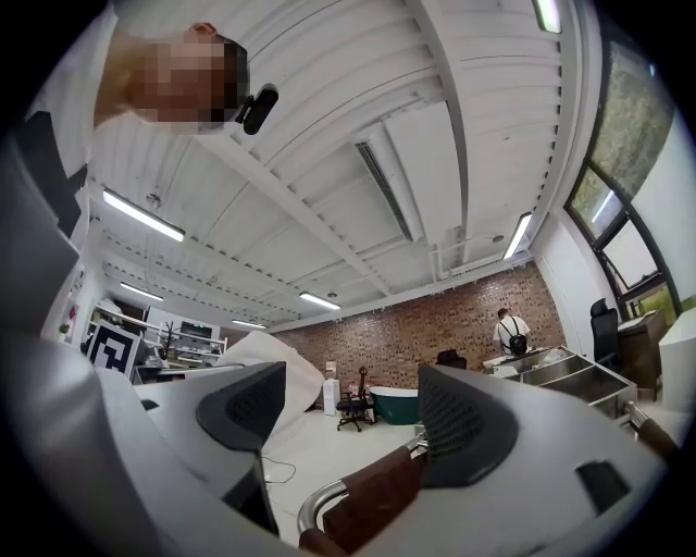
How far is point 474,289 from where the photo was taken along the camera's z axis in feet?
9.806

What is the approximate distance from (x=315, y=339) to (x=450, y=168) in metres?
4.922

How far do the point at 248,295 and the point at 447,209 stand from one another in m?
4.466

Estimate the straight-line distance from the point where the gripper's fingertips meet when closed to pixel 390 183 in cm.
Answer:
151.8

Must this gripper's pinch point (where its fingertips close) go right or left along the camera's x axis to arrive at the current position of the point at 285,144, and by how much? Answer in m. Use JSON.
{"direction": "left", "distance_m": 0.572}

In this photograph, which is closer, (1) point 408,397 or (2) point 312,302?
(1) point 408,397

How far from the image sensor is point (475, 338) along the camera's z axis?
2.681m

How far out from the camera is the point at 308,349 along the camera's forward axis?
4.724 m

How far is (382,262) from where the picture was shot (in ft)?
9.830

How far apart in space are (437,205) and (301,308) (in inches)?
176.05

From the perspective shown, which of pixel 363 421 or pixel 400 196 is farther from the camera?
pixel 363 421

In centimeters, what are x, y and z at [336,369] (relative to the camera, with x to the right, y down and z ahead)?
(-36.1, 237.5, 401.7)

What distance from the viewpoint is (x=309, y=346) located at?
15.581ft

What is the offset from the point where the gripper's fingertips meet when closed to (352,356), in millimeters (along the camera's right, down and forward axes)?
(74, 1891, 3826)

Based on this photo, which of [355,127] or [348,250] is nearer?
[355,127]

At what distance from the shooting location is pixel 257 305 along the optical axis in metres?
4.290

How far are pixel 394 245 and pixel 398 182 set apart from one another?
130.1cm

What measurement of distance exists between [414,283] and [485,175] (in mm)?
2671

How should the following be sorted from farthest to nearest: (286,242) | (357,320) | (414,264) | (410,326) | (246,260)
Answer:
(357,320)
(410,326)
(414,264)
(246,260)
(286,242)

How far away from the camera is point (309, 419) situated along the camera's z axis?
2.973 meters

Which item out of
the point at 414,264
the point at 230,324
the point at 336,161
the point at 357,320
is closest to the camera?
the point at 336,161

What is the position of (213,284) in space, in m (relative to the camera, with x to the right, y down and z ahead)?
(-3.190, 0.114, 3.188)

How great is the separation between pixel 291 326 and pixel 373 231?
4.515 m

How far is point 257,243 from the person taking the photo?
2.260 m

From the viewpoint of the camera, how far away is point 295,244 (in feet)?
7.855

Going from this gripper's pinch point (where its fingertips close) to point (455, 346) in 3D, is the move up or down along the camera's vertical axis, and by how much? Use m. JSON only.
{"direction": "down", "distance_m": 1.298}

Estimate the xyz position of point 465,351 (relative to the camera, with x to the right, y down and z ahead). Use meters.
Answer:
(2.292, 1.434, 2.703)
